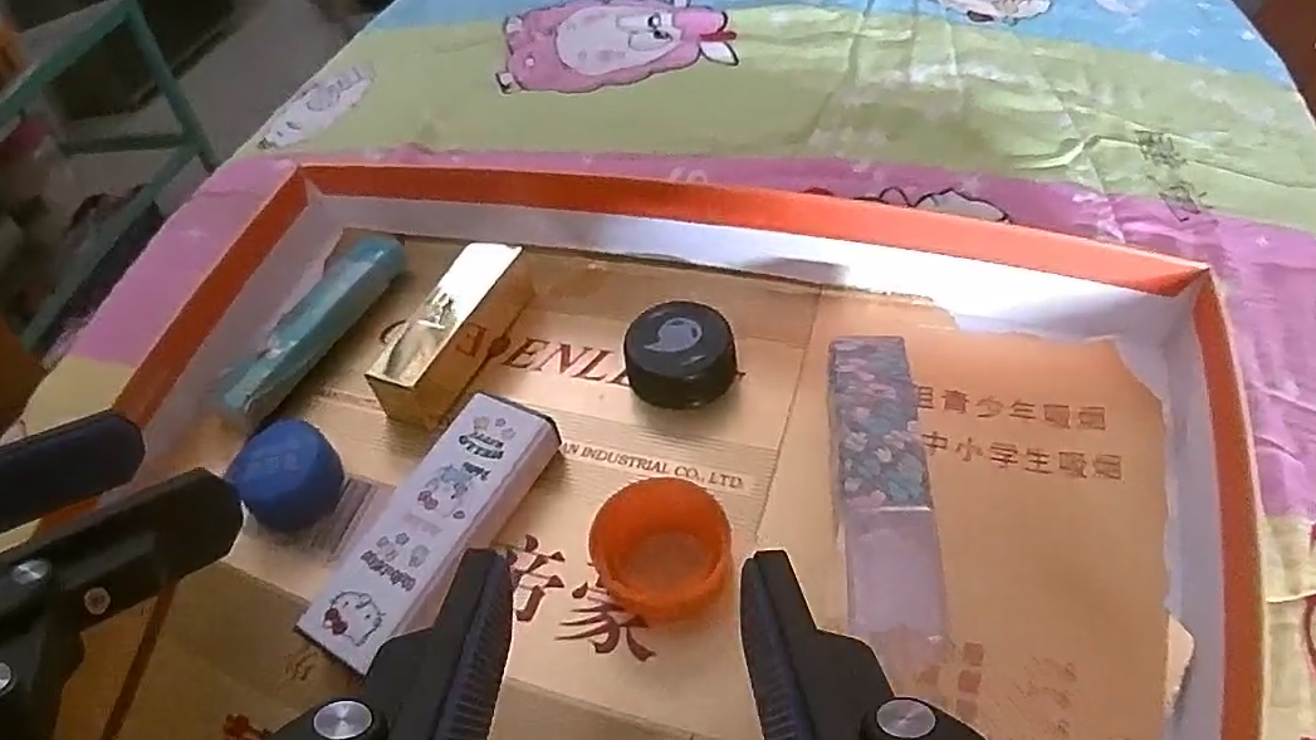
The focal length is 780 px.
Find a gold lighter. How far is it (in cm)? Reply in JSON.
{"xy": [453, 334], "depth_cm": 20.8}
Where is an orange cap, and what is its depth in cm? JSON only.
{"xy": [663, 535], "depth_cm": 17.5}
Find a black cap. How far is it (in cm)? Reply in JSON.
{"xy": [681, 353], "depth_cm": 20.1}
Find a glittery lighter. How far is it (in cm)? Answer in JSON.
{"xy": [886, 479], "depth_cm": 15.7}
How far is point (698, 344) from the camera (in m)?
0.201
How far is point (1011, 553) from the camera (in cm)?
16.1
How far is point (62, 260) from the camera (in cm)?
132.1
